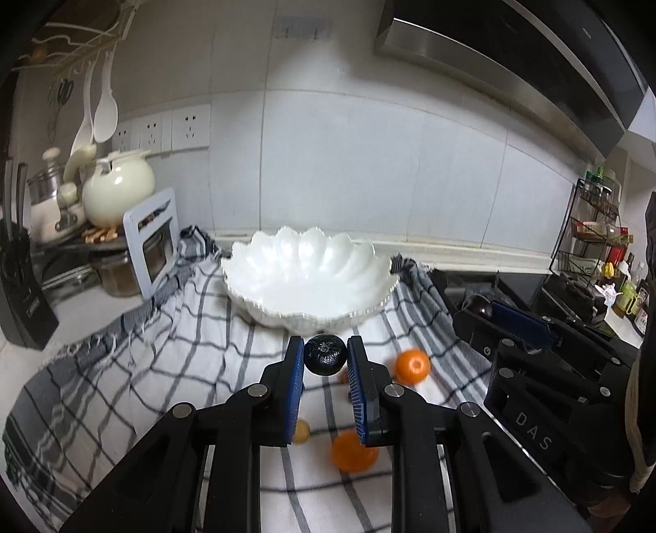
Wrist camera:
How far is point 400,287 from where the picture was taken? Roughly 45.6 cm.
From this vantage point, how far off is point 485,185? 52.2 cm or so.
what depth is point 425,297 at The camera is 40.6 cm from point 425,297.
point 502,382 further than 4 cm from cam Yes.
